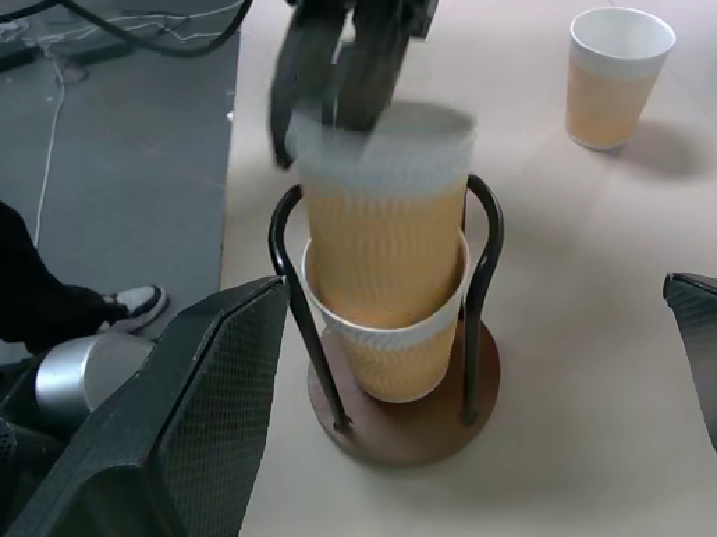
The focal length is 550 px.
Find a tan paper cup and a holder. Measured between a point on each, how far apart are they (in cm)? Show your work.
Tan paper cup: at (620, 47), depth ~ 40.0 cm
Holder: at (379, 433), depth ~ 27.3 cm
Gap across the image ~ 28.9 cm
Depth gap = 40.0 - 27.3 = 12.7 cm
Distance = sqrt(gap across the image**2 + depth gap**2) = sqrt(28.9**2 + 12.7**2) = 31.6 cm
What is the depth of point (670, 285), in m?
0.10
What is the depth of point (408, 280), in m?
0.21
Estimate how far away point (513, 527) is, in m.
0.25
